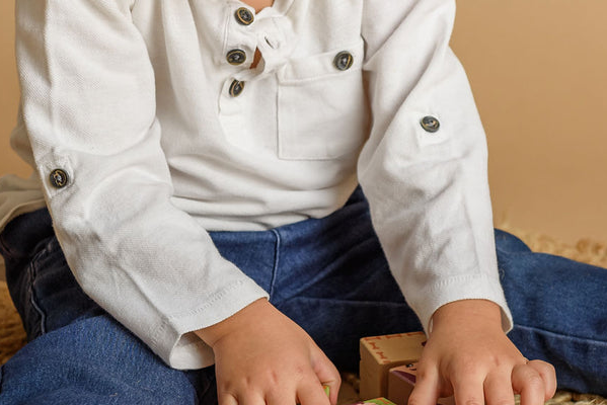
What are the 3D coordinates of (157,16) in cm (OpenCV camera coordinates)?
(-12, -15, 114)

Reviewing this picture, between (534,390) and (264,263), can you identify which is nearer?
(534,390)

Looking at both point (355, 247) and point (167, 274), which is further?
point (355, 247)

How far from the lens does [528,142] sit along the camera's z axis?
75.9 inches

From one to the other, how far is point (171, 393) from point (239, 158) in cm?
24

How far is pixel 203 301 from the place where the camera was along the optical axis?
41.2 inches

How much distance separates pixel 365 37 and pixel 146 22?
0.66 ft

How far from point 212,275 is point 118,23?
22 centimetres

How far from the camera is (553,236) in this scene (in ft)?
5.54

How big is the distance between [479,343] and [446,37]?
0.32 m

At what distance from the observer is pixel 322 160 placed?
1227 mm

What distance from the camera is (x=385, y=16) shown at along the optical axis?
1.20m

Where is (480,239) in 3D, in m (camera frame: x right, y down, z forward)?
(0.15, 0.03, 1.15)

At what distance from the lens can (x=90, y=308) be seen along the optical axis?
112cm

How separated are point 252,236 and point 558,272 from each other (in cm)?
28

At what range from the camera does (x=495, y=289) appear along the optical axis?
1109mm

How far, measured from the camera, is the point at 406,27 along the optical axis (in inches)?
47.1

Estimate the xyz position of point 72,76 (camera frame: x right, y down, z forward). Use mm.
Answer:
(-183, -100, 1090)

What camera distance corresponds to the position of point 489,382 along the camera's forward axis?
992 millimetres

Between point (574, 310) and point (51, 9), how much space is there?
0.52m
